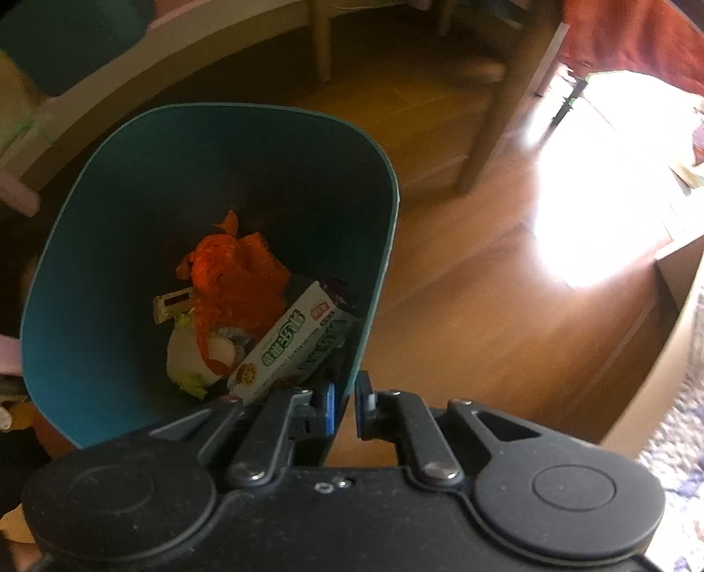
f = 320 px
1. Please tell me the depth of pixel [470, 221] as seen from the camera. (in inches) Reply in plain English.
The camera is 25.5 inches from pixel [470, 221].
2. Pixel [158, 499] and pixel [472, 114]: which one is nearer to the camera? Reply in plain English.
Closer: pixel [158, 499]
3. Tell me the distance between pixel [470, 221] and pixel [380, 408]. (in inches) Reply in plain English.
About 25.1 inches, straight-line.
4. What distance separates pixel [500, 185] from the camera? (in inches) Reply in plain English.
Maybe 26.0 inches.
